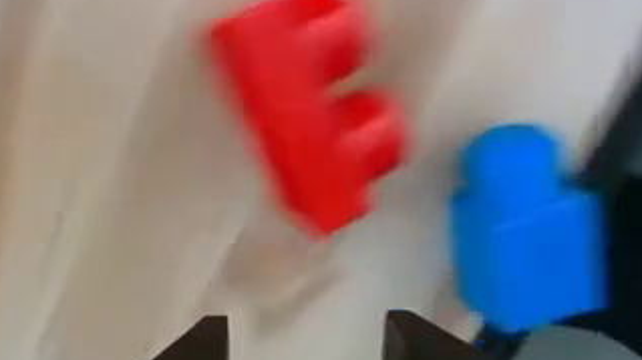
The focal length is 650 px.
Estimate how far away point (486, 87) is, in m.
0.210
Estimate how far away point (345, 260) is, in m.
0.221
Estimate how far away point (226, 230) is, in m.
0.210
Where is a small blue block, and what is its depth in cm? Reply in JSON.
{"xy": [522, 218], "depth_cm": 18.8}
